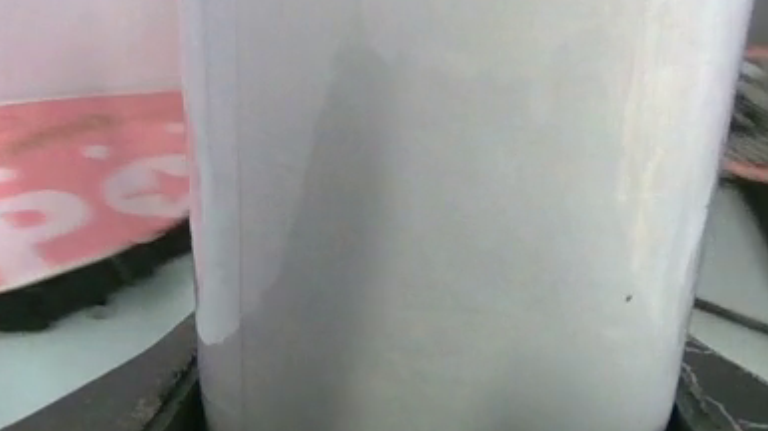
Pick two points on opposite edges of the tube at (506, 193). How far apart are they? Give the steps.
Real span ≈ 4.8 cm
Opposite edges: (196, 193), (709, 193)
Apparent span = 709 - 196 = 513 px
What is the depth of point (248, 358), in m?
0.082
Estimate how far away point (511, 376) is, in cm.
7.6
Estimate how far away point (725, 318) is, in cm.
54.3
